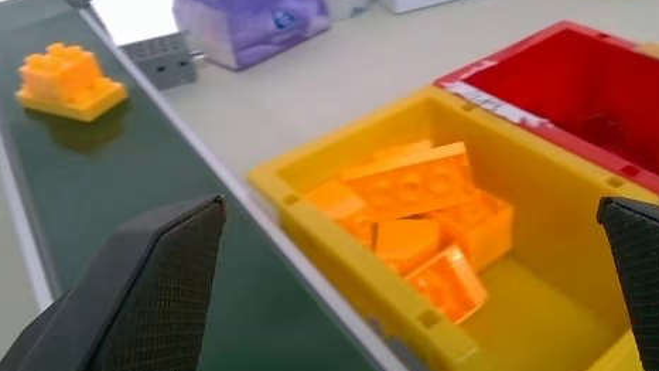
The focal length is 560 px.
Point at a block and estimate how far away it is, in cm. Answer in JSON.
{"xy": [68, 81], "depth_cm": 32.2}
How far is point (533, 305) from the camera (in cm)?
27.4
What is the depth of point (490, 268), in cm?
29.4
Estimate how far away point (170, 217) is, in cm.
8.5
